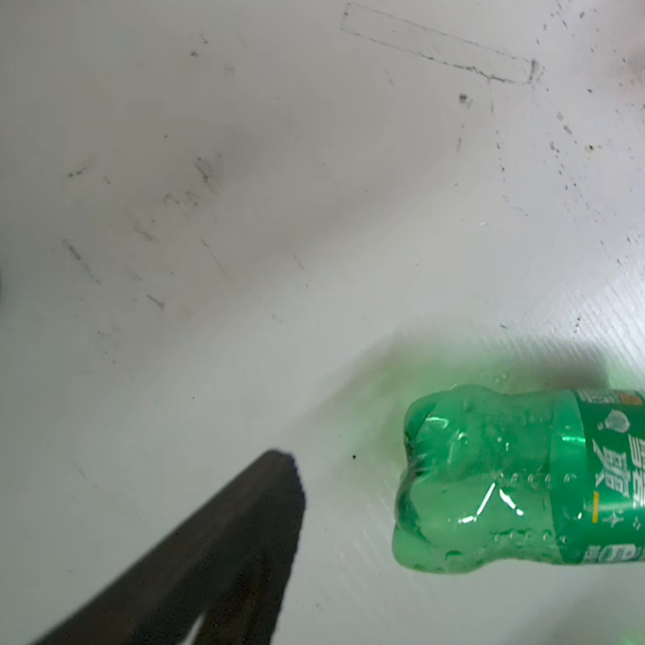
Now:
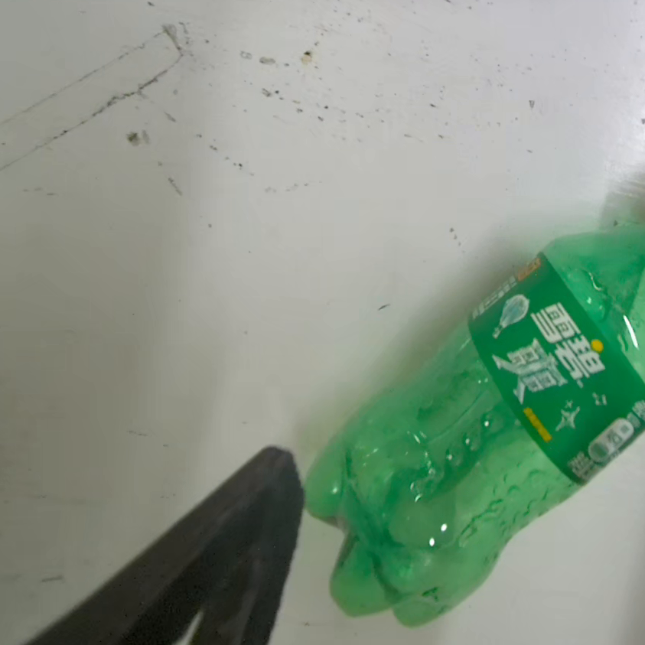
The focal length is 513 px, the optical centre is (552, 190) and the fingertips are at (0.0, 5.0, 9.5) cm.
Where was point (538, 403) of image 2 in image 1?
[604, 494]
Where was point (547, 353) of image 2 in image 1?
[628, 469]
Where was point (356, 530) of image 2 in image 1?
[428, 468]
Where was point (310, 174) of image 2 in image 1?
[533, 211]
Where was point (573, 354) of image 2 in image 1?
[642, 483]
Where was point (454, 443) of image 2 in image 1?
[528, 470]
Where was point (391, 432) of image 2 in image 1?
[487, 425]
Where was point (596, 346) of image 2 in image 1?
out of view
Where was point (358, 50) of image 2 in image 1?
[617, 171]
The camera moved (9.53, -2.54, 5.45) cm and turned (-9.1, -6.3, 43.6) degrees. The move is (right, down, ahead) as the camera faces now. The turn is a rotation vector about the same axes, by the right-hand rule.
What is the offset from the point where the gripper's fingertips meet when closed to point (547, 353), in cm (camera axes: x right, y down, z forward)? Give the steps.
In image 1: (628, 469)
Lens distortion: small
With the camera's turn undone = (628, 469) rotated by (9.1, 6.3, -43.6) degrees = (817, 243)
Disparity in x = 817 - 547 = 270 px
Pixels from centre = 817 - 552 = 265 px
Depth = (focal length * move right - pixels from centre * move ahead) / disparity = (513 * 9.53 - 265 * 5.45) / 270 = (4888.89 - 1444.25) / 270 = 3444.64 / 270 = 12.8 cm
Right of the camera: about -0.1 cm
Down from the camera: about 3.8 cm
Offset = (right, down, depth) - fingertips = (-0.1, 3.8, 12.8) - (0.0, 5.0, 9.5) = (-0.1, -1.2, 3.3) cm
Would the fingertips close on that exact spot? no
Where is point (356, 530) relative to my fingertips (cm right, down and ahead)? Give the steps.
In image 1: (428, 468)
Lens distortion: small
With the camera's turn undone = (428, 468) rotated by (9.1, 6.3, -43.6) degrees = (668, 365)
Disparity in x = 668 - 356 = 312 px
Pixels from centre = 668 - 552 = 116 px
Depth = (focal length * move right - pixels from centre * move ahead) / disparity = (513 * 9.53 - 116 * 5.45) / 312 = (4888.89 - 632.2) / 312 = 4256.69 / 312 = 13.6 cm
Right of the camera: about -5.2 cm
Down from the camera: about 8.4 cm
Offset = (right, down, depth) - fingertips = (-5.2, 8.4, 13.6) - (0.0, 5.0, 9.5) = (-5.2, 3.4, 4.1) cm
Would the fingertips close on that exact spot? no
